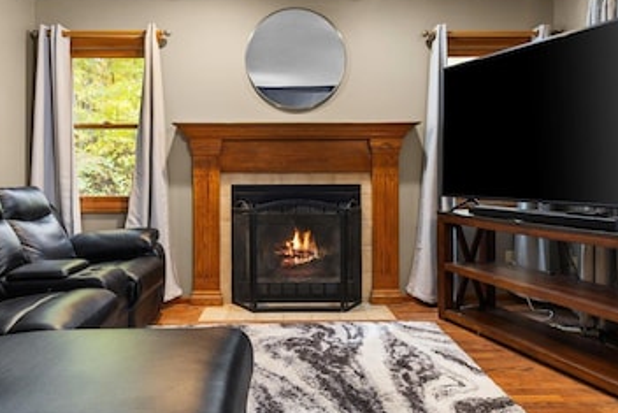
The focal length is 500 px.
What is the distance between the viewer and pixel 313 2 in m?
3.92

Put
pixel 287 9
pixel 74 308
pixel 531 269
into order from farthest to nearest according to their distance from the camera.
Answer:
pixel 287 9 → pixel 531 269 → pixel 74 308

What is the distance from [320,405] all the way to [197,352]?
0.94 m

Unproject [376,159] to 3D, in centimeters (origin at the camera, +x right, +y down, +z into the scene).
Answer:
(53, -38, 394)

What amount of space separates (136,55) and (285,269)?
2108 millimetres

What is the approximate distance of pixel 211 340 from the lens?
65.0 inches

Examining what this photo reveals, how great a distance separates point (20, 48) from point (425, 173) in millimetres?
3302

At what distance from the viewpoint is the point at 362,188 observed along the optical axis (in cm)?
399

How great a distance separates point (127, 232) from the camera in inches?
130

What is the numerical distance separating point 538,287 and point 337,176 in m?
1.70

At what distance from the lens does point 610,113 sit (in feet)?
8.39

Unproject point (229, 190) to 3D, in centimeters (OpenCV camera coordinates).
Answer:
(-64, -13, 395)

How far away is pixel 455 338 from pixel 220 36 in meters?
2.83

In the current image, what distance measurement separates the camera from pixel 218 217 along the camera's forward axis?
12.9 ft

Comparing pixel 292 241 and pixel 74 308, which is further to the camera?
pixel 292 241

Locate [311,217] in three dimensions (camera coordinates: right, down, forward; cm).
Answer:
(2, 8, 396)

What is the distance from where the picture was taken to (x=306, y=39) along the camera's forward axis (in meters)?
3.93

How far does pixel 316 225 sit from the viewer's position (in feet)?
13.0

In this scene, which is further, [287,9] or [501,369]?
[287,9]

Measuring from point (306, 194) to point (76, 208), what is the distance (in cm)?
180

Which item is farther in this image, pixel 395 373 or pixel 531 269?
pixel 531 269

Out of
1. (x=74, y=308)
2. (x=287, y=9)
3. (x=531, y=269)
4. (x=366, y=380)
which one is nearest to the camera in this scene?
(x=74, y=308)

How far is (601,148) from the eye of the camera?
8.55 ft
